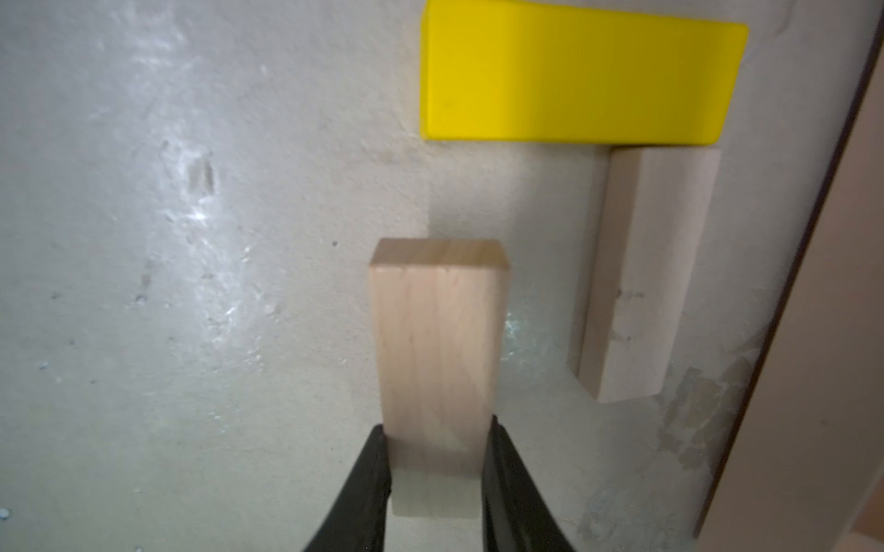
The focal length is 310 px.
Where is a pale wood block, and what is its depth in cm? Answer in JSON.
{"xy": [437, 282], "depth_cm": 7.1}
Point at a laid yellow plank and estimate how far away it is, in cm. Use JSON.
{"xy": [532, 71], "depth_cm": 8.1}
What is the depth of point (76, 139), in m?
0.080
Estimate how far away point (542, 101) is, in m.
0.084
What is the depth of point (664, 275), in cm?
10.8
